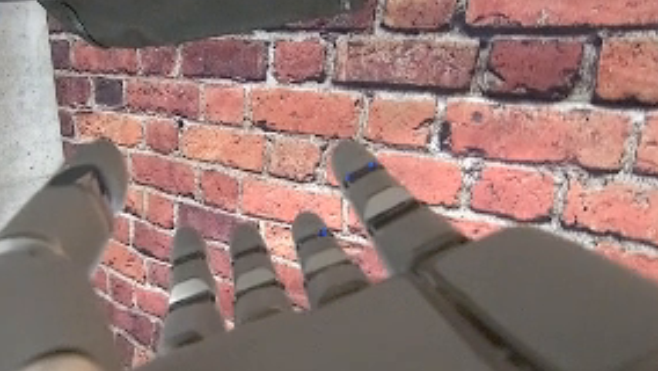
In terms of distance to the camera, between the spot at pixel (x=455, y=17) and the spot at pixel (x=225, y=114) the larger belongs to the spot at pixel (x=225, y=114).
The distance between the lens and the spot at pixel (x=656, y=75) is 622 millimeters.
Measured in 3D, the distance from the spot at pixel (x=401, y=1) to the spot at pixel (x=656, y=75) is 269 millimeters.
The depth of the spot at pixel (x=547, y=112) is 665 millimeters.
